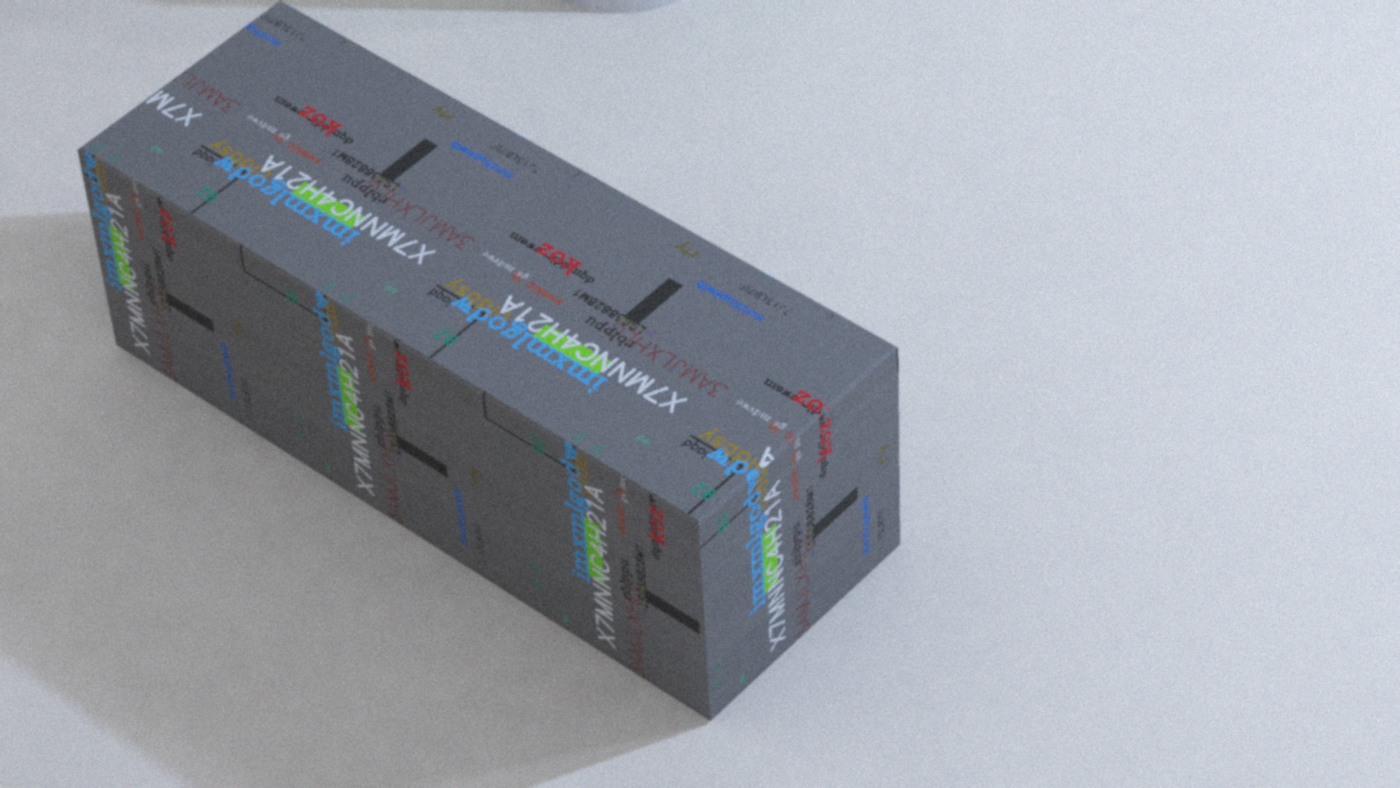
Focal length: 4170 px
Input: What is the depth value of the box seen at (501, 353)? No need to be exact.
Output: roughly 100 cm
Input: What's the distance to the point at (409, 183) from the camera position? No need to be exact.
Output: roughly 105 cm
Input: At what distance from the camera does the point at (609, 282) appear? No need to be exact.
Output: roughly 102 cm
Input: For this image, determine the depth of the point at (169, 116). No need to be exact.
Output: roughly 107 cm
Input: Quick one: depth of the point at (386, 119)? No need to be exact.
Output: roughly 106 cm
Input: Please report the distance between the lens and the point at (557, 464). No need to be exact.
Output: roughly 99 cm
